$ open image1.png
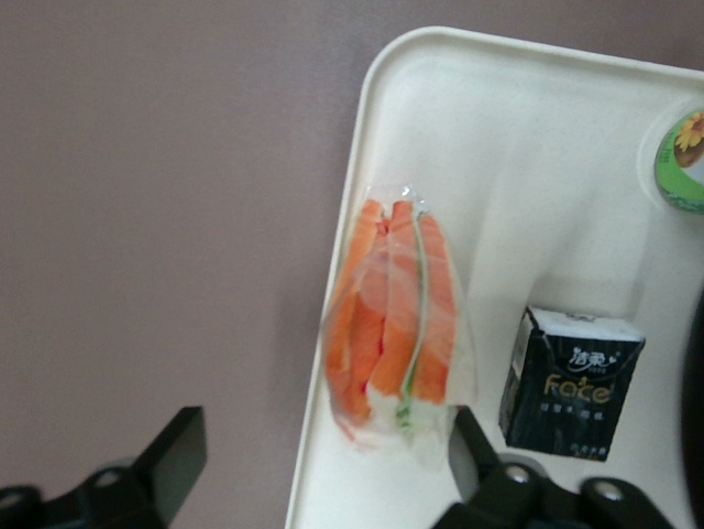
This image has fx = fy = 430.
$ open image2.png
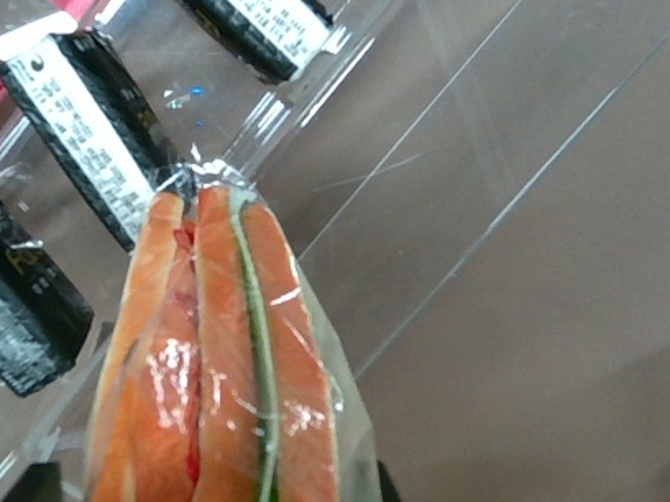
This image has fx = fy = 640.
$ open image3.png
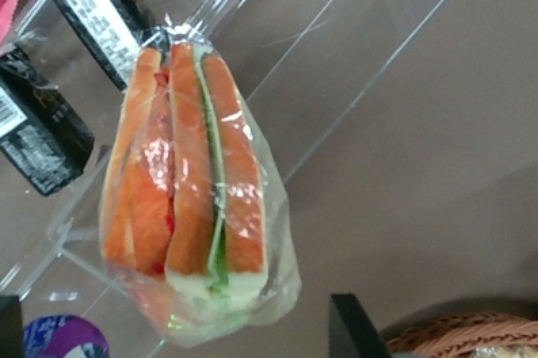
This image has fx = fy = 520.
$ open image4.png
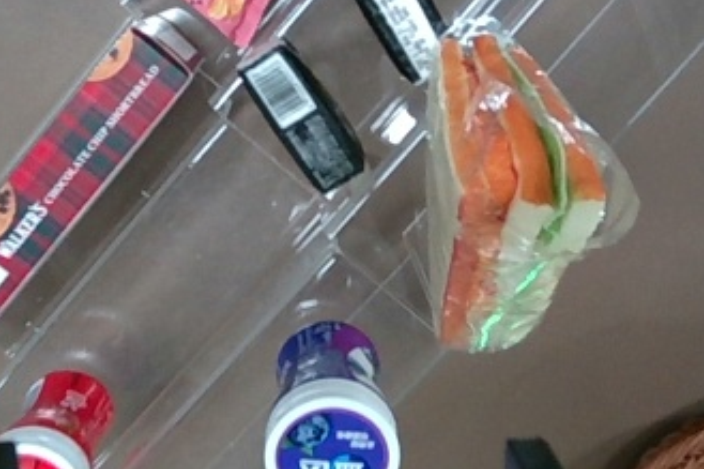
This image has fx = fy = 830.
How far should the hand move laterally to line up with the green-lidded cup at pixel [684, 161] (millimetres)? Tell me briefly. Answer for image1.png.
That's 154 mm right.

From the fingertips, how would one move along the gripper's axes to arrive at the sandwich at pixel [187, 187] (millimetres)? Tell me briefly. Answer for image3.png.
The move is 2 mm right, 32 mm up and 10 mm forward.

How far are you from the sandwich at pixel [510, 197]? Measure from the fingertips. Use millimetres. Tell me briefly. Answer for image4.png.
163 mm away.

